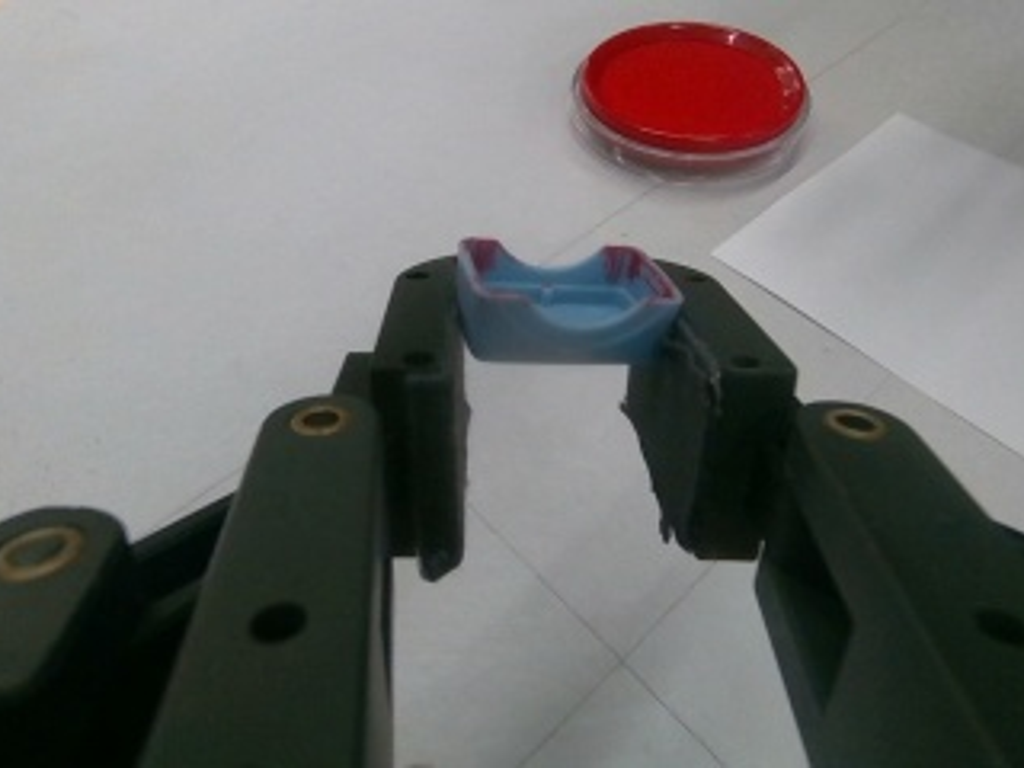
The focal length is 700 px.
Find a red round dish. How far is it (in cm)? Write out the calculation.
Pixel: (689, 88)
Opposite edges: (580, 80), (803, 95)
Apparent size = √((803 − 580)² + (95 − 80)²) = 224 px
Actual size ≈ 7.5 cm
Distance = focal length × actual size ÷ apparent size = 700 × 7.5 ÷ 224 = 23.4 cm
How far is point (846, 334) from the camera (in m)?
0.188
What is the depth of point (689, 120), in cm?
22.9
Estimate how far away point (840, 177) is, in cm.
22.8
